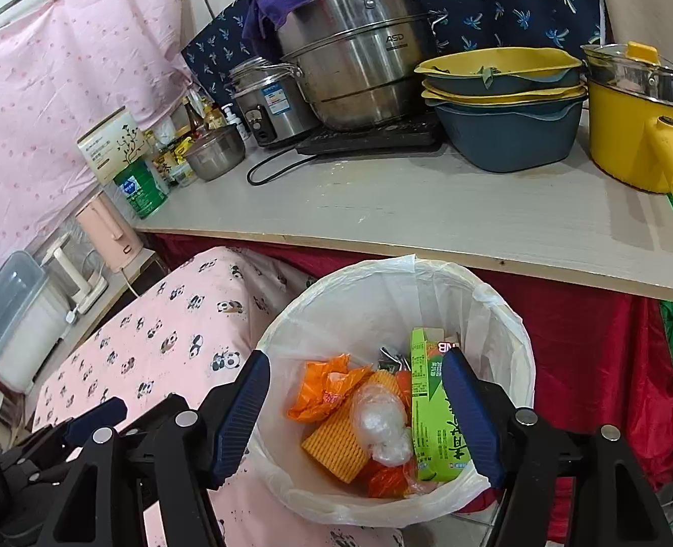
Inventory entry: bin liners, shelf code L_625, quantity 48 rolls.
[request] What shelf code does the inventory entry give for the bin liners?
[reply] The shelf code for the bin liners is L_625.
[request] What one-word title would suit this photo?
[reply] Kitchen
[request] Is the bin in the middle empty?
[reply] No, it has rubbish inside.
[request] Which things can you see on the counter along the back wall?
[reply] There are metal pots, an electric cooker, stacked basins and a yellow pot on the counter.
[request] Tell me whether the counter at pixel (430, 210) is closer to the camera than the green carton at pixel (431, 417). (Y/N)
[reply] N
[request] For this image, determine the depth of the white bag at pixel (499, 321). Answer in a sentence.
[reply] The z-distance from the camera to the white bag at pixel (499, 321) is 8.9 in.
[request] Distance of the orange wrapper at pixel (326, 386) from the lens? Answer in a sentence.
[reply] From the viewpoint of this photo, the orange wrapper at pixel (326, 386) is 11.6 in away.
